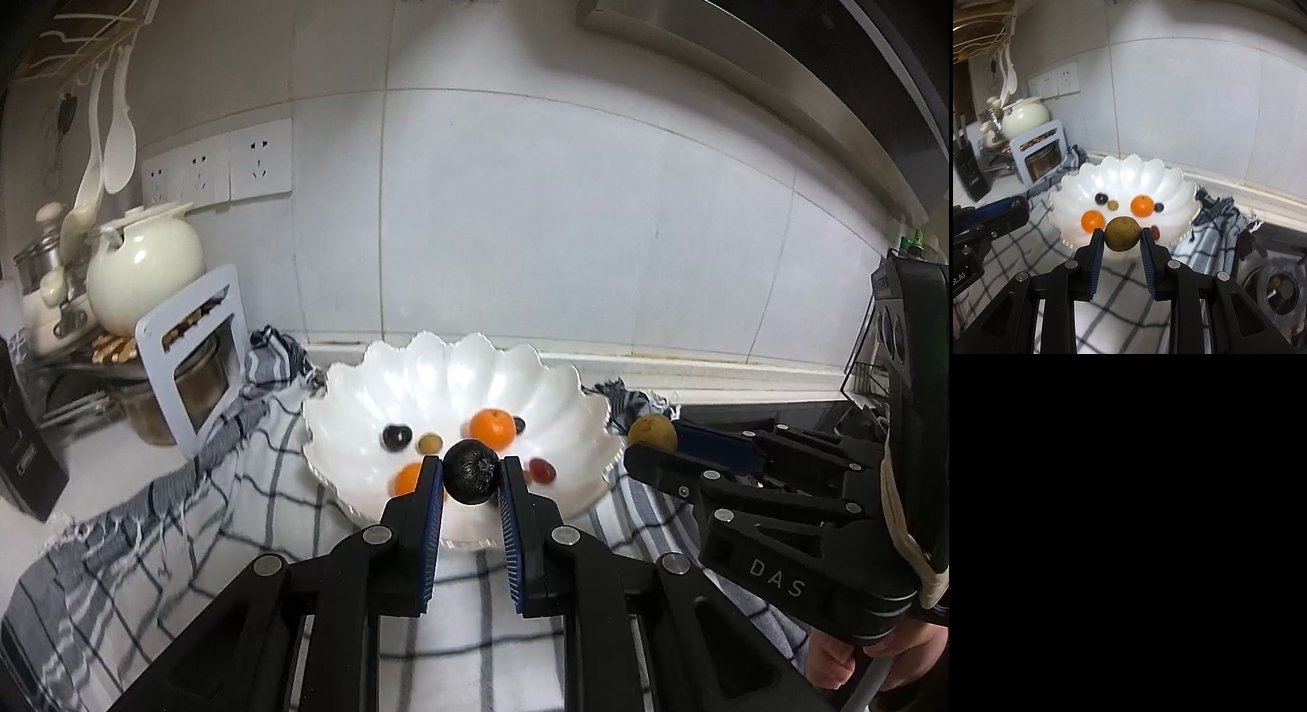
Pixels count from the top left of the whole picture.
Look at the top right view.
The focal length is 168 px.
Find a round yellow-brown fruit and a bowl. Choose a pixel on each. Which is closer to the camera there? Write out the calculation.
Round yellow-brown fruit: pixel (1122, 233), depth: about 11.2 cm
Bowl: pixel (1168, 180), depth: about 37.1 cm
Depths: 11.2 < 37.1
Closer to the camera: round yellow-brown fruit
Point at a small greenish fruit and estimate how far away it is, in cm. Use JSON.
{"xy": [1112, 205], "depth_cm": 34.5}
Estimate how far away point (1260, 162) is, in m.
0.277
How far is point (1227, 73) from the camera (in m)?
0.219
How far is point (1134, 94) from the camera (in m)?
0.346
